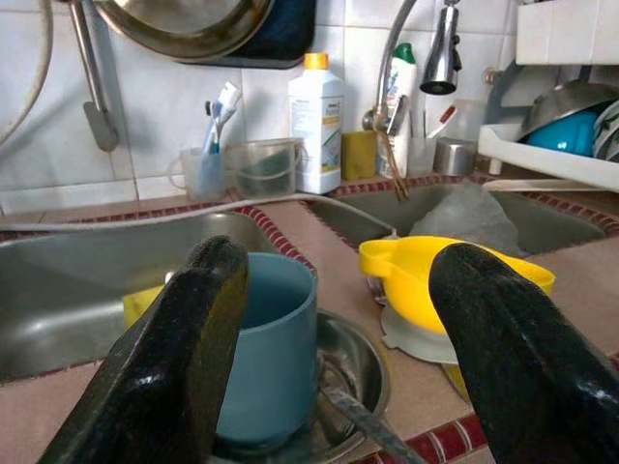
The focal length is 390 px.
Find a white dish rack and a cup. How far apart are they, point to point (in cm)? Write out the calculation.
White dish rack: at (499, 145), depth ≈ 75.9 cm
Cup: at (205, 178), depth ≈ 62.9 cm
Gap across the image ≈ 54.6 cm
Depth gap = 75.9 − 62.9 = 13.0 cm
Distance = √(gap across the image² + depth gap²) = √(54.6² + 13.0²) = 56.1 cm
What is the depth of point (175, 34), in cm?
53.6
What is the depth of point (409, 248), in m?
0.355
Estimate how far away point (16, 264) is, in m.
0.538
